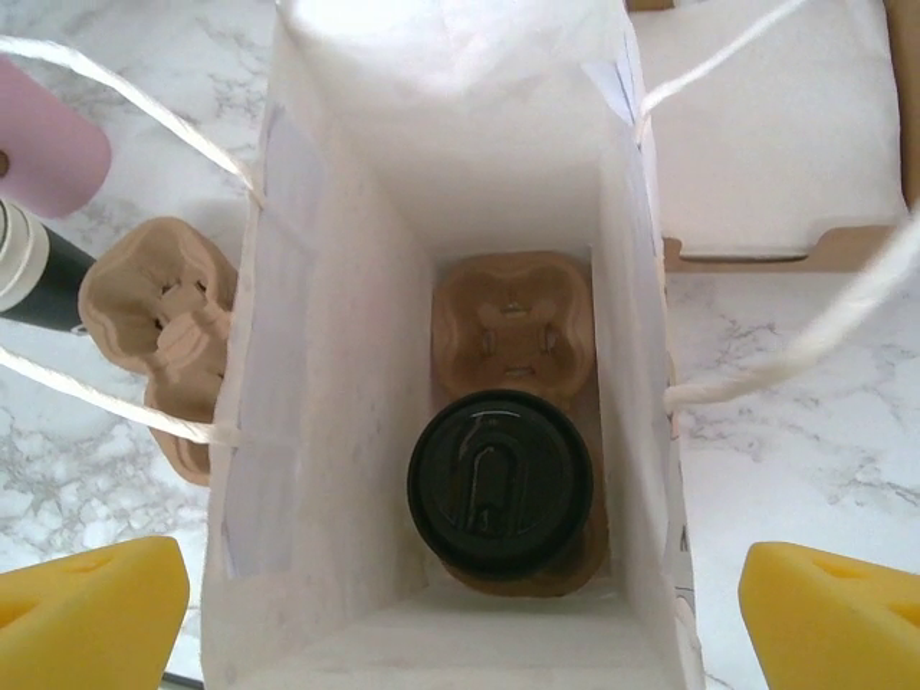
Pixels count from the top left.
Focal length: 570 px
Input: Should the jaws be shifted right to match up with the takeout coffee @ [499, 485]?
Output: Yes.
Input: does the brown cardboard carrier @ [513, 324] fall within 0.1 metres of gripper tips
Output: No.
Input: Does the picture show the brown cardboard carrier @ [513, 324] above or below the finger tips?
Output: Above.
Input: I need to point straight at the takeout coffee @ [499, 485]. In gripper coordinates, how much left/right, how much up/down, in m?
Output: right by 0.016, down by 0.089
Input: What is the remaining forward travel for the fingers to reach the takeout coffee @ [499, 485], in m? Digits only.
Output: 0.136
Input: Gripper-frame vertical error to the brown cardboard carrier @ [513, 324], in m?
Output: down by 0.081
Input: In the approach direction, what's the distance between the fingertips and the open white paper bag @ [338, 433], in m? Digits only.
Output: 0.122
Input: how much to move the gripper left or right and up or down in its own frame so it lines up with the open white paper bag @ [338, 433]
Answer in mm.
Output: left by 50, down by 53
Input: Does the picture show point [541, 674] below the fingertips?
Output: Yes.
